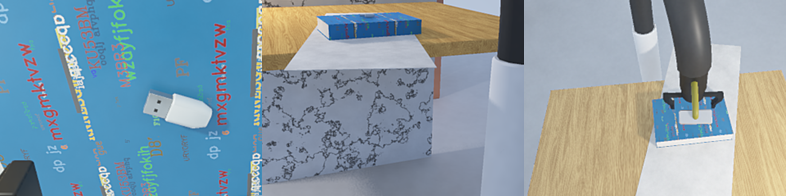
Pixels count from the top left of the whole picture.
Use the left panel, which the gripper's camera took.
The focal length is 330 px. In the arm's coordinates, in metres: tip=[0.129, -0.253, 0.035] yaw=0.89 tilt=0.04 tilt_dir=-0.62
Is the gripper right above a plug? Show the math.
Plug: pixel (177, 109)
Where the gripper would land: (166, 110)
Offset right in the picture ≈ 0.006 m
Offset up in the picture ≈ 0.002 m
Picture right, in the arm's axes = (cos(yaw), sin(yaw)) = (cos(0.89), sin(0.89)) = (0.629, 0.777)
Picture up, in the arm's axes = (-sin(yaw), cos(yaw)) = (-0.777, 0.629)
Move = offset right × picture right + offset up × picture up = 0.006 × (0.629, 0.777) + 0.002 × (-0.777, 0.629) = (0.002, 0.006) m
Target = tip + move = (0.129, -0.253) + (0.002, 0.006) = (0.131, -0.247) m
Distance to move = √(0.002² + 0.006²) = 0.006 m
Lined up (within 0.02 m)? 0.006 < 0.02, so yes
